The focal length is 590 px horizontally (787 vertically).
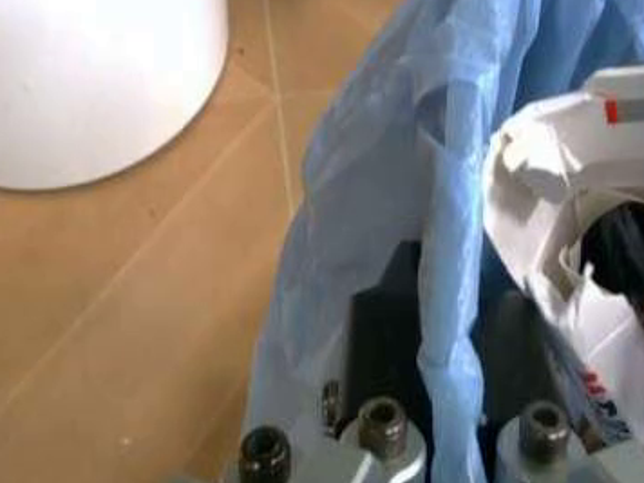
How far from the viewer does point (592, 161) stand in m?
0.14

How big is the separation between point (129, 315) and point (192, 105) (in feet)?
0.59

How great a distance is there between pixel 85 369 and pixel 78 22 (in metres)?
0.21

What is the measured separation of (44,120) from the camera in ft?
1.76

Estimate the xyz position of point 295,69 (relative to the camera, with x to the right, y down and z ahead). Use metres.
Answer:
(-0.028, -0.148, 0.690)

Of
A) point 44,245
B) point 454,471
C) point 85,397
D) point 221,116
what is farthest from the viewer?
point 221,116

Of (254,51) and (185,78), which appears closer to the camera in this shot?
(185,78)

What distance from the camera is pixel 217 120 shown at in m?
0.65

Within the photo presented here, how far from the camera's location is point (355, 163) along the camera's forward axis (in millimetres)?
128

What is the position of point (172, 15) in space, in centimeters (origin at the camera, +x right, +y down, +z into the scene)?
(-13.2, -15.2, 55.0)

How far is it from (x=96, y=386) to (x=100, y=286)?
75 mm

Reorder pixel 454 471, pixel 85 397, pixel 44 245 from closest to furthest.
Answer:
pixel 454 471, pixel 85 397, pixel 44 245

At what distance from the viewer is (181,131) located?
63.7 centimetres

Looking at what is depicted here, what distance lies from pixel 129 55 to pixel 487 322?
1.586 feet

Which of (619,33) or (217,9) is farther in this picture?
(217,9)

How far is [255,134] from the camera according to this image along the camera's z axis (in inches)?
25.26

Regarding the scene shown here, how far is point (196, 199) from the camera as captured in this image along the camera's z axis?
59.9 cm

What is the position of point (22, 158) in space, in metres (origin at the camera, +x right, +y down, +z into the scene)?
(-0.267, -0.055, 0.559)

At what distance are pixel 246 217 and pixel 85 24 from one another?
18.7 centimetres

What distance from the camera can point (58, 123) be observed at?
542mm

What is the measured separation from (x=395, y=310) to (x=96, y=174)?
530mm

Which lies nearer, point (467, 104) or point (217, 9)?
point (467, 104)

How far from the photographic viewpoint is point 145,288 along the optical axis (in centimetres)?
55.1
